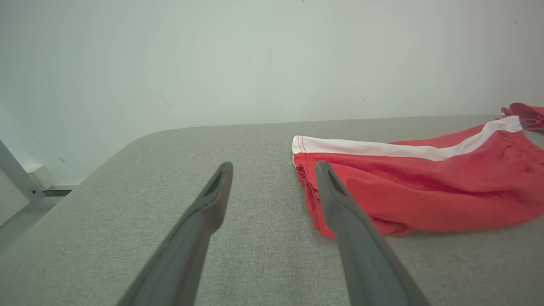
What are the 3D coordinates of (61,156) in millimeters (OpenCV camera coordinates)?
(-750, -19, 692)

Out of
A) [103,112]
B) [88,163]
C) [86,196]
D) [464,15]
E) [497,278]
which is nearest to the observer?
[497,278]

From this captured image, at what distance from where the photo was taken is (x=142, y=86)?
0.587 meters

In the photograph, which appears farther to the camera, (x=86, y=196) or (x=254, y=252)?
(x=86, y=196)

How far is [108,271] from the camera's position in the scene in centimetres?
19.3

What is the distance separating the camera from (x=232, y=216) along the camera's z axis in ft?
0.767

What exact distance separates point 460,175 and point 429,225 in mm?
80

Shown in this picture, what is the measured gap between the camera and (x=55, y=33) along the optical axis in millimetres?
509

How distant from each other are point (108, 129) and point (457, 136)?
0.884m

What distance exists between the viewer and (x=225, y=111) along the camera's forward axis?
62.9cm

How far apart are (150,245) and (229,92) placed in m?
0.486

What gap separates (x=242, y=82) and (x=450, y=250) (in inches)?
22.44

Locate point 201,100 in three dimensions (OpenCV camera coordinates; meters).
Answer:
(-0.212, -0.183, 0.611)

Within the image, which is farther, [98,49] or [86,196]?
[98,49]

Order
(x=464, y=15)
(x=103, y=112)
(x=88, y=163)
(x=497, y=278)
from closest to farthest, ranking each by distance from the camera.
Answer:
(x=497, y=278) → (x=464, y=15) → (x=103, y=112) → (x=88, y=163)

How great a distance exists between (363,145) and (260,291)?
0.720ft

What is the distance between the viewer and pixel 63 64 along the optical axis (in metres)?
0.548

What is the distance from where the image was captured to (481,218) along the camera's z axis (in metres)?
0.187

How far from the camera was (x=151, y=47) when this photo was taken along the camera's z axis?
0.538m

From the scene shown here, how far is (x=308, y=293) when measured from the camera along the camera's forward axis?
0.556ft

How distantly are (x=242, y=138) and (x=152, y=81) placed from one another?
395 millimetres

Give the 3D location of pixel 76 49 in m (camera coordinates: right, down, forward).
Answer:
(-0.541, -0.311, 0.531)

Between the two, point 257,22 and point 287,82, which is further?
point 287,82
